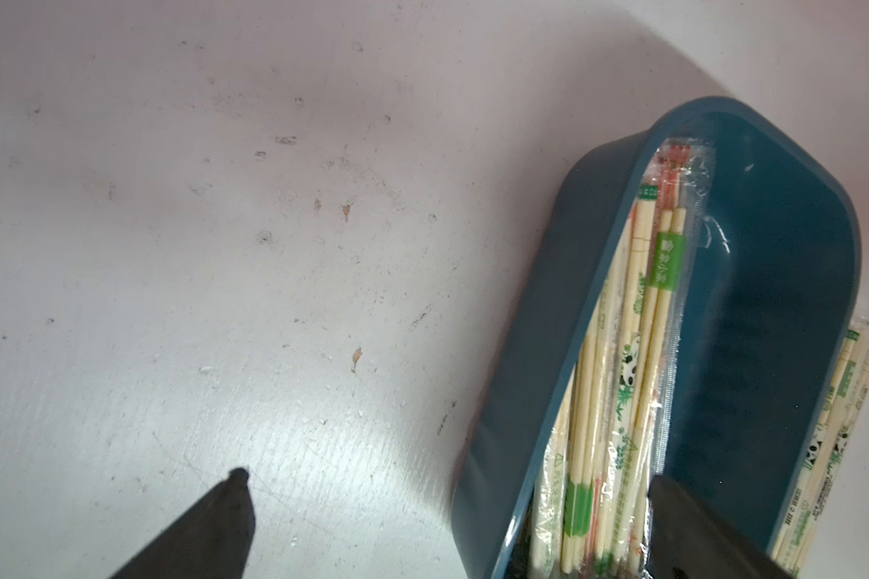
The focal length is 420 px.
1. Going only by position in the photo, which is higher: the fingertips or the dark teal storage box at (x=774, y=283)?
the dark teal storage box at (x=774, y=283)
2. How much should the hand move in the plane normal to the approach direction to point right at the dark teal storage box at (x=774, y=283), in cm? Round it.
20 right, 3 down
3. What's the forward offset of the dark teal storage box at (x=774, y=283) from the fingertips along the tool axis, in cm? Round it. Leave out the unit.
16
